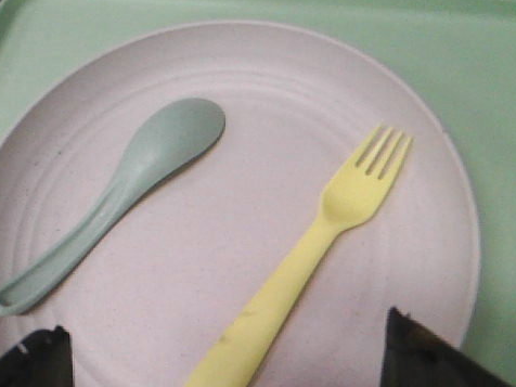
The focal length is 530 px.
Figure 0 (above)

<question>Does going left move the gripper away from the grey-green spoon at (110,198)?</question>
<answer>Nope</answer>
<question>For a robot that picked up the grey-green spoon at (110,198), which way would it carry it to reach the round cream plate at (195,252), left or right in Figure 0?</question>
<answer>Right</answer>
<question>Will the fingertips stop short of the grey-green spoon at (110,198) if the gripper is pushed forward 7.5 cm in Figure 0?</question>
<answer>Yep</answer>
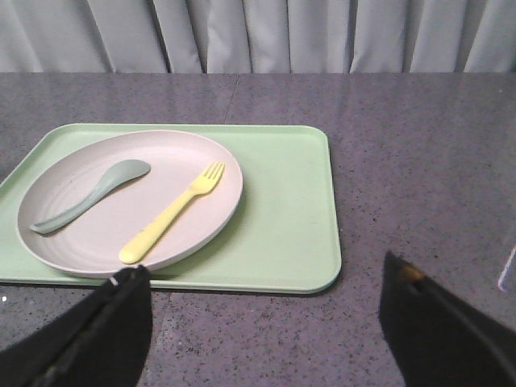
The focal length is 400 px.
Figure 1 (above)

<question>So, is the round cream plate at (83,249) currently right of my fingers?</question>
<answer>Nope</answer>
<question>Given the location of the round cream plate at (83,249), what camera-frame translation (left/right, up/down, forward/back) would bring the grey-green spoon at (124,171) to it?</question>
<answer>Left by 1.7 cm, down by 7.9 cm, back by 6.9 cm</answer>
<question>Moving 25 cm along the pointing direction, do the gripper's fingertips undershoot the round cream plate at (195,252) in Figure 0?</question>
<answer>Nope</answer>
